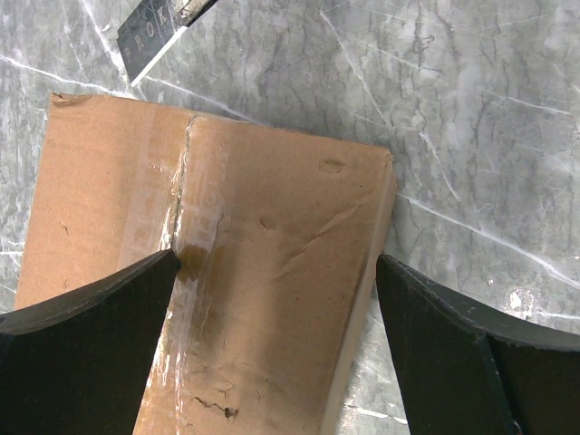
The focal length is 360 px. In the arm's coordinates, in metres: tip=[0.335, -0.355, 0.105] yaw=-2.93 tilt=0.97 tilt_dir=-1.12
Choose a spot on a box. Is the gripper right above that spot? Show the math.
Box: at (273, 217)
Where the gripper would land: (274, 261)
Offset right in the picture ≈ 0.006 m
Offset up in the picture ≈ 0.018 m
Picture right, in the arm's axes = (cos(yaw), sin(yaw)) = (cos(-2.93), sin(-2.93)) = (-0.978, -0.210)
Picture up, in the arm's axes = (-sin(yaw), cos(yaw)) = (0.210, -0.978)
Move = offset right * picture right + offset up * picture up = 0.006 * (-0.978, -0.210) + 0.018 * (0.210, -0.978) = (-0.002, -0.019) m
New position = tip + move = (0.335, -0.355) + (-0.002, -0.019) = (0.333, -0.374) m
Length of the move = sqrt((-0.002)^2 + (-0.019)^2) = 0.019 m
Lined up (within 0.02 m)? 0.019 < 0.02, so yes
